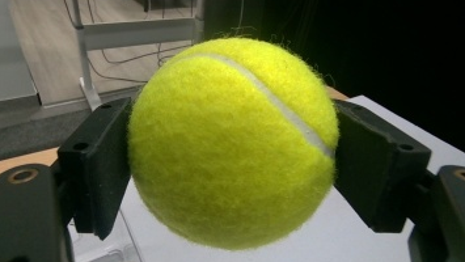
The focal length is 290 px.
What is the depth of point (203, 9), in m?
1.89
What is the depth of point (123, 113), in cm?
10.0
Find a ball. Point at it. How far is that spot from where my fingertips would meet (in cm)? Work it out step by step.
Where the fingertips would meet: at (222, 130), depth ~ 10.8 cm
Ball: at (232, 139), depth ~ 7.8 cm
Ahead = object depth - fingertip depth = 7.8 - 10.8 = -3.0 cm
Right of the fingertips ~ 0.2 cm
Down from the fingertips ~ 0.4 cm
Distance = sqrt(ahead**2 + right**2 + down**2) = sqrt((-3.0)**2 + 0.2**2 + 0.4**2) = 3.0 cm
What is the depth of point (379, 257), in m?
0.32
